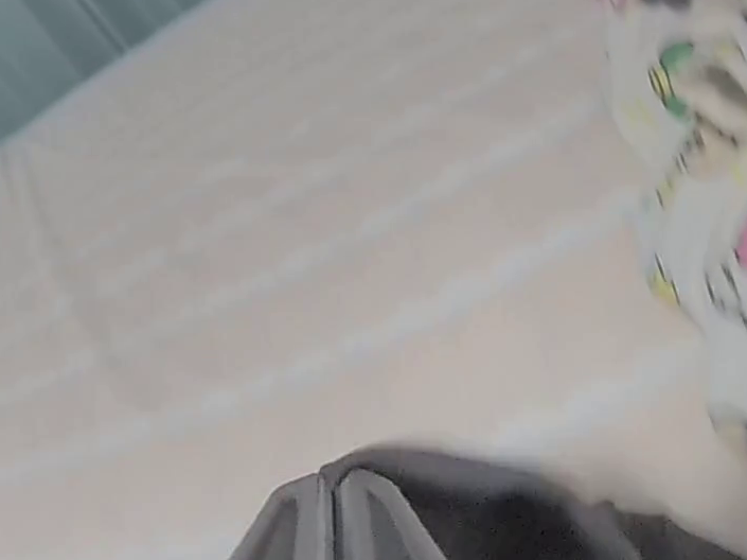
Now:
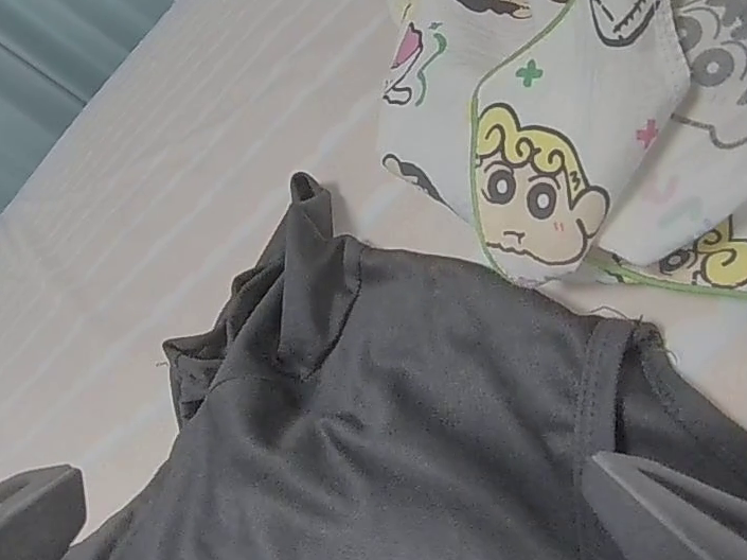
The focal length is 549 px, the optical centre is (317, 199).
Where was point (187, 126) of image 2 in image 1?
[268, 139]
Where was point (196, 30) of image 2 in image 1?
[283, 15]
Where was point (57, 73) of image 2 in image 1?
[99, 9]
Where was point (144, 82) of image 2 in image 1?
[206, 54]
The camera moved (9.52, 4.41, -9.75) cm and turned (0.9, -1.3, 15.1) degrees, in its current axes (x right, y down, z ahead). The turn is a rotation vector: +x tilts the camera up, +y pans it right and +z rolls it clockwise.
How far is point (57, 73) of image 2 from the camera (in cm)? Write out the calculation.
In image 1: (99, 9)
Lens distortion: too large to triangulate
Estimated depth ≈ 151.3 cm
